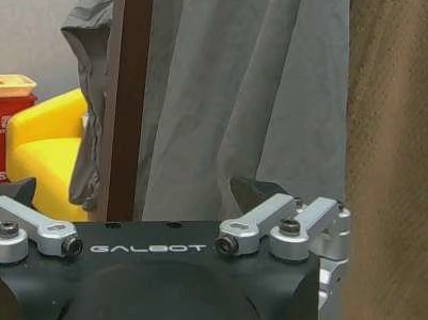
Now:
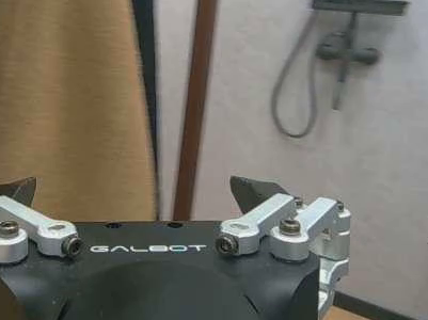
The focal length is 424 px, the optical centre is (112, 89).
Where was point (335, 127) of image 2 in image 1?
out of view
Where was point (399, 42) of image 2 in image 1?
out of view
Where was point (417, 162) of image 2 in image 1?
out of view
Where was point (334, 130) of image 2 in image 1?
out of view
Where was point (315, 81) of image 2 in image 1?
out of view
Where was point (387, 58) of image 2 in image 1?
out of view
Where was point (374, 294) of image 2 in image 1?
out of view
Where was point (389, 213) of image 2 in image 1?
out of view
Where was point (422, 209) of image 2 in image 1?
out of view
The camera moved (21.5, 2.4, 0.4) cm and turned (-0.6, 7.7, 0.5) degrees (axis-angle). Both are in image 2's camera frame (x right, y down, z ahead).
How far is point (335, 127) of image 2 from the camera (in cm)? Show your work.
In image 1: out of view, so can't triangulate
Depth by eye ≈ 149.4 cm
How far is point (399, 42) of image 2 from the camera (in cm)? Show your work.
In image 1: out of view, so can't triangulate
Depth by eye ≈ 137.4 cm
